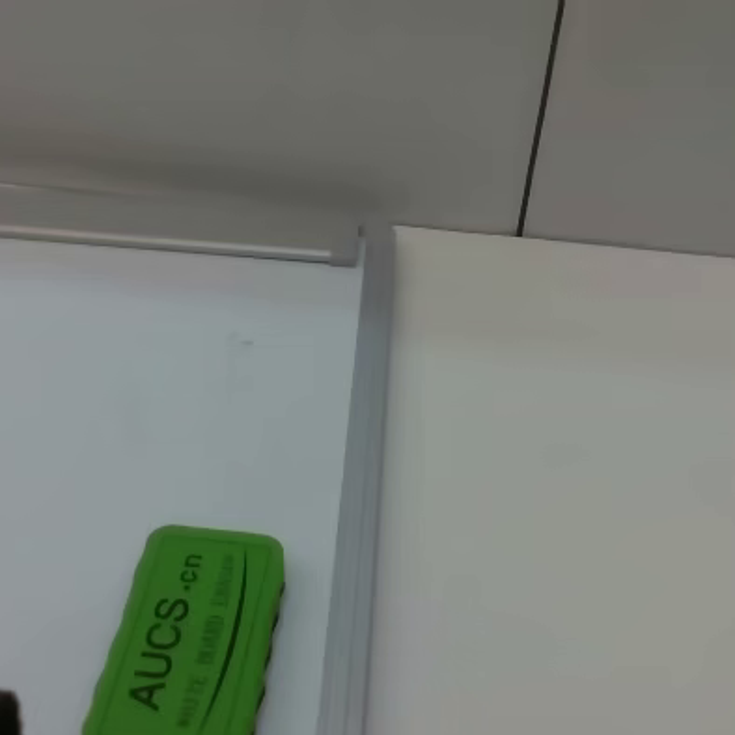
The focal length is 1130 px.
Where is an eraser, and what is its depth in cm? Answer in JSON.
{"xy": [187, 657], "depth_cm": 42.3}
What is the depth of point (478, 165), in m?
0.671
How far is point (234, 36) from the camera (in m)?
0.623
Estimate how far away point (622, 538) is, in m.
0.523
